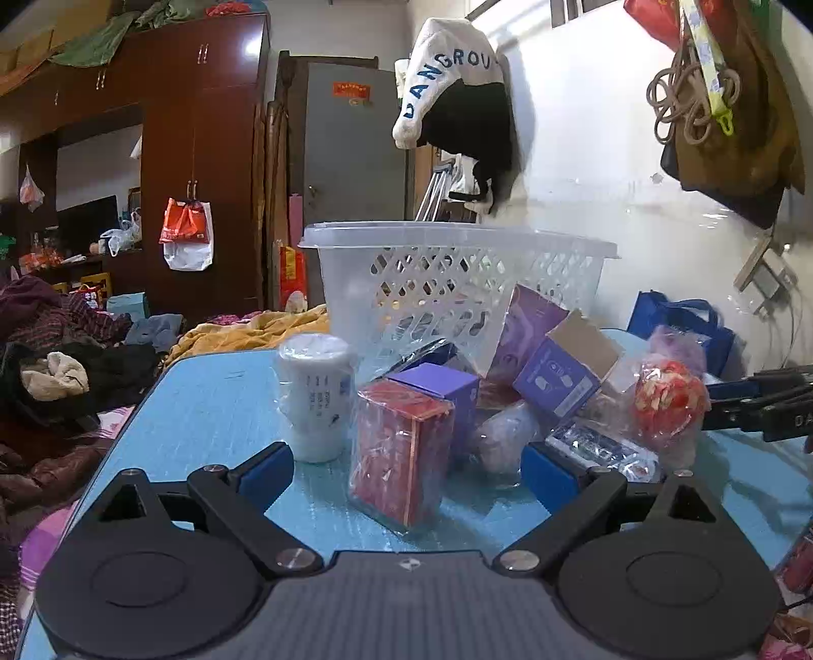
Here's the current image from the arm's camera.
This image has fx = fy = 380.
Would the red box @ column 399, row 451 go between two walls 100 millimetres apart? Yep.
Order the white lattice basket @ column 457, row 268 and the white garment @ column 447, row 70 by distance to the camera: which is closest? The white lattice basket.
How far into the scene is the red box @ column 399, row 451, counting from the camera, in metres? About 0.153 metres.
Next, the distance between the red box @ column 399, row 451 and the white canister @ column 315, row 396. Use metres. About 0.060 metres.
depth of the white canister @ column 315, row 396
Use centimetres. About 18.9 centimetres.
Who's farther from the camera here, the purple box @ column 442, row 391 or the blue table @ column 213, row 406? The blue table.
